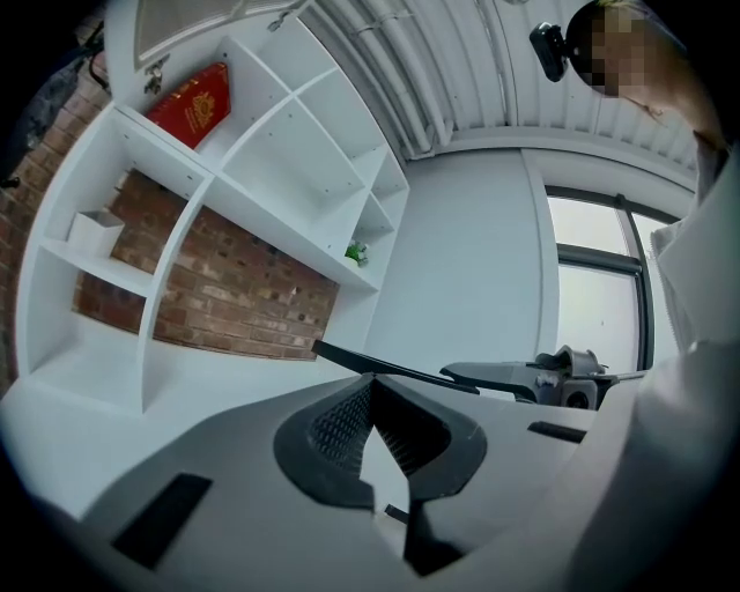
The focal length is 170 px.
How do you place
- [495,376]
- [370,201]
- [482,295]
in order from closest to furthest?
[495,376] < [370,201] < [482,295]

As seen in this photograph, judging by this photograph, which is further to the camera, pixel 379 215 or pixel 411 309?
pixel 411 309

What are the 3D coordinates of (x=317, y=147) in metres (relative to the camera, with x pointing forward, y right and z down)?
(0.487, -0.189, -0.508)

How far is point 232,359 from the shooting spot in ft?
1.706

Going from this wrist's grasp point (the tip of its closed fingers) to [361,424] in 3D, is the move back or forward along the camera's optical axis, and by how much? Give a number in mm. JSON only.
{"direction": "back", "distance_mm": 23}

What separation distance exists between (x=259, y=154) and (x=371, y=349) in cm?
117.4

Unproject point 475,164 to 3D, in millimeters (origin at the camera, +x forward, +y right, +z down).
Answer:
(1192, 908, -1131)

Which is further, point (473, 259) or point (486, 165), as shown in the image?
point (486, 165)

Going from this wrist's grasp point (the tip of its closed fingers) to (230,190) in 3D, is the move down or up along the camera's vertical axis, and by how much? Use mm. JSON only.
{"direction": "up", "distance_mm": 286}

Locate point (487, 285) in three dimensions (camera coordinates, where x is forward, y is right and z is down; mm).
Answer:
(897, 661, -50)

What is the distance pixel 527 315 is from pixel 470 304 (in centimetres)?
32.2

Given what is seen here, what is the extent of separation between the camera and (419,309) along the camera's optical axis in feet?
3.467

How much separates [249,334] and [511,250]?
4.734 ft

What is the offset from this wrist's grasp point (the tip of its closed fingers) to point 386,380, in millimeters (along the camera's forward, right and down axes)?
(-15, 1, -2)

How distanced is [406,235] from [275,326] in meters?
1.075

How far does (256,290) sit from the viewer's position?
641mm

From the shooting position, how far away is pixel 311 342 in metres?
0.921

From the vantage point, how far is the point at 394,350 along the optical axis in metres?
1.044

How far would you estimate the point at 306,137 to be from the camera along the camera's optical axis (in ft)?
1.464

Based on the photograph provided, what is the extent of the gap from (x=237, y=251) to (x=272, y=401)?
0.702m

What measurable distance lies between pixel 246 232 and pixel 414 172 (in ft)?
5.273

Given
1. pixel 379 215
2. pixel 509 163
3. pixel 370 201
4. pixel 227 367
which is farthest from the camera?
pixel 509 163

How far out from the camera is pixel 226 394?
15.33 inches

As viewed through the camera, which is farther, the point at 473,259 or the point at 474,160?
the point at 474,160

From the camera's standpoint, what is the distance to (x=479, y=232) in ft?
3.317

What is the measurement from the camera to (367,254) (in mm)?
909

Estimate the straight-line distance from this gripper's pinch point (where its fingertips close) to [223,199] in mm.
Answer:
540
